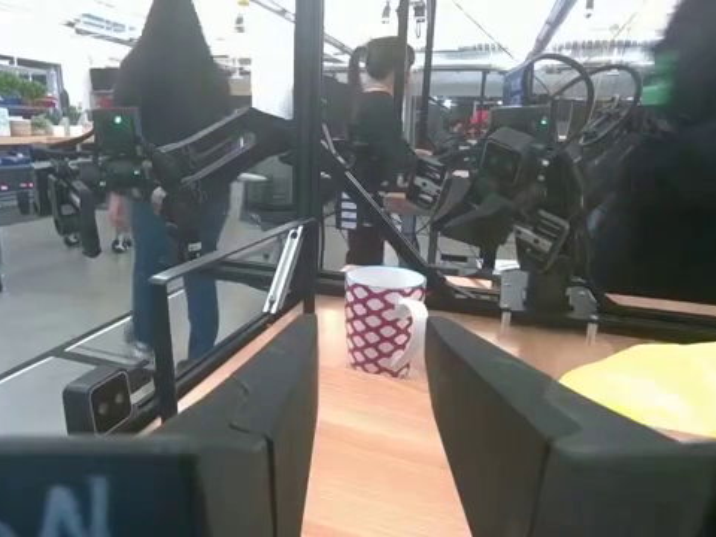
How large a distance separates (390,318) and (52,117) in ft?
10.640

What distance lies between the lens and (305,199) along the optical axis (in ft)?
2.340

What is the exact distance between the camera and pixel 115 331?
230.0cm

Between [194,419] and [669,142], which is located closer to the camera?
[194,419]

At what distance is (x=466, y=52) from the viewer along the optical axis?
307.0 centimetres

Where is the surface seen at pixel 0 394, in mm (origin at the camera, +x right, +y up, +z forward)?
(-1354, -478, 1715)

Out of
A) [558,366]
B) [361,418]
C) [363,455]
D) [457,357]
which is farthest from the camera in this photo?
[558,366]

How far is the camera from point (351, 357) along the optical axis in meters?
0.515

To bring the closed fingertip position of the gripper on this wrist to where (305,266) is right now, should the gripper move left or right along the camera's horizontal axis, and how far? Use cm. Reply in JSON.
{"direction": "left", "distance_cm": 8.2}

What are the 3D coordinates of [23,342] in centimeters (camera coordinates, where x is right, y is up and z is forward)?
(-153.2, -33.8, 208.1)

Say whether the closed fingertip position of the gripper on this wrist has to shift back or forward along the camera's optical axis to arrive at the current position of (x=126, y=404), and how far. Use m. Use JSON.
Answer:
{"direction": "forward", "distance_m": 0.296}

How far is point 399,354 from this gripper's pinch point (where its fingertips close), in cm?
38.9

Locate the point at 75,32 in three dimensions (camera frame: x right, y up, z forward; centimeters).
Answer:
(-246.0, 206.1, 399.9)

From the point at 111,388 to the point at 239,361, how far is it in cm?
16.8

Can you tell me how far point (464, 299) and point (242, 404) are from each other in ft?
2.200

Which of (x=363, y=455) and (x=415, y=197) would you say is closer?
(x=363, y=455)

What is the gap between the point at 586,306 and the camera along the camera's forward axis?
698 mm

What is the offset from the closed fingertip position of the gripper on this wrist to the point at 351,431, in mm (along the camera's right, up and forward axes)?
(-7, -98, 235)

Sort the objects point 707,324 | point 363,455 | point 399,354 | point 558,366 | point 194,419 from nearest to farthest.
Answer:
point 194,419 → point 363,455 → point 399,354 → point 558,366 → point 707,324

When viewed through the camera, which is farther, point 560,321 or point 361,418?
point 560,321

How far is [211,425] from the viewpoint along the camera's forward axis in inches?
2.38

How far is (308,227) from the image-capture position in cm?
70.3

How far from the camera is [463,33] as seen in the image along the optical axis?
3.066 meters

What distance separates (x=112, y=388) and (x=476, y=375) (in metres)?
0.394

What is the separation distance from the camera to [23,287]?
277.2 centimetres

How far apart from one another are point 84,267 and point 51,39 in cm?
219.9
